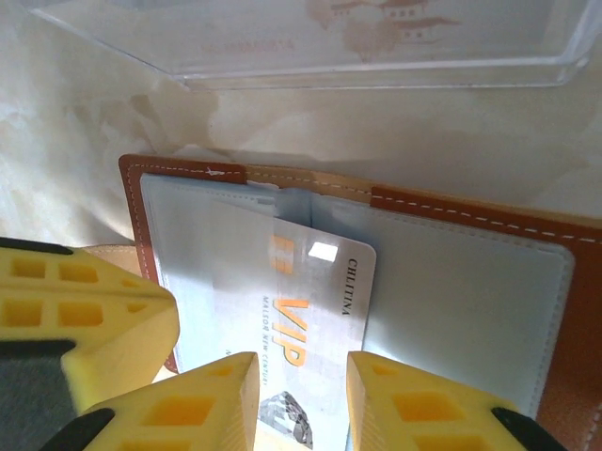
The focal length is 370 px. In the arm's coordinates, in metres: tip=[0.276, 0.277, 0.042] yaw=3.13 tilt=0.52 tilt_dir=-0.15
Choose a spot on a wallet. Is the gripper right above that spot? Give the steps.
Wallet: pixel (485, 301)
Where the gripper would land: (334, 328)
Gap right in the image: about 0.037 m
Gap up in the image: about 0.020 m
Image right, in the arm's axes = (cos(yaw), sin(yaw)) = (cos(3.13), sin(3.13)) = (-1.000, 0.012)
Image up, in the arm's axes = (-sin(yaw), cos(yaw)) = (-0.012, -1.000)
Move = gap right * image right + gap up * image up = 0.037 * (-1.000, 0.012) + 0.020 * (-0.012, -1.000) = (-0.037, -0.020) m
New position = tip + move = (0.276, 0.277) + (-0.037, -0.020) = (0.239, 0.257) m
Length of the move = sqrt((-0.037)^2 + (-0.020)^2) = 0.042 m
Lined up (within 0.02 m)? 0.042 >= 0.02, so no
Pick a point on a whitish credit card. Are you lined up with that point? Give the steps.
Whitish credit card: pixel (289, 303)
Where the gripper would land: (334, 328)
Gap right in the image: about -0.014 m
Gap up in the image: about 0.005 m
Image right, in the arm's axes = (cos(yaw), sin(yaw)) = (cos(3.13), sin(3.13)) = (-1.000, 0.012)
Image up, in the arm's axes = (-sin(yaw), cos(yaw)) = (-0.012, -1.000)
Move = gap right * image right + gap up * image up = -0.014 * (-1.000, 0.012) + 0.005 * (-0.012, -1.000) = (0.014, -0.005) m
New position = tip + move = (0.276, 0.277) + (0.014, -0.005) = (0.290, 0.272) m
Length of the move = sqrt(0.014^2 + (-0.005)^2) = 0.015 m
Lined up (within 0.02 m)? 0.015 < 0.02, so yes
